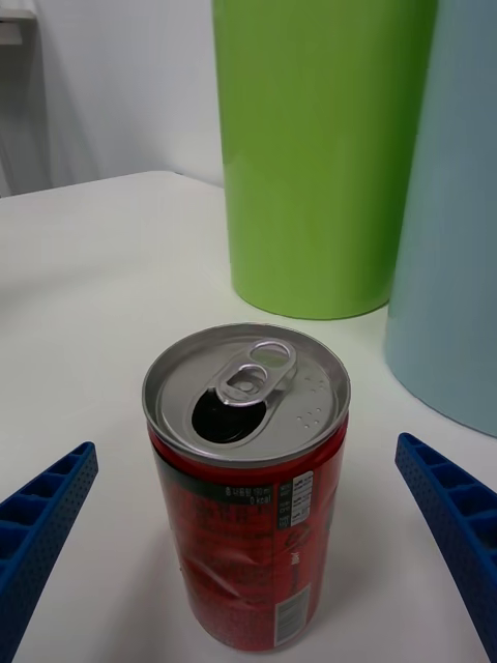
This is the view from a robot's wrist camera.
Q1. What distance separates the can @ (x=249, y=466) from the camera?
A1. 83 mm

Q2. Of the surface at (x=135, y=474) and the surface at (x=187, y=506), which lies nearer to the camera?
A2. the surface at (x=187, y=506)

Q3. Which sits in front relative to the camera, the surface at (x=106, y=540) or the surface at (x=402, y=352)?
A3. the surface at (x=106, y=540)

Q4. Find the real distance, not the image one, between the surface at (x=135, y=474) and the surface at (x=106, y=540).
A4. 34 mm

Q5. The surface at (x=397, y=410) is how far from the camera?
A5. 235 mm

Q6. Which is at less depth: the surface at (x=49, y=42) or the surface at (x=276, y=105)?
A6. the surface at (x=276, y=105)

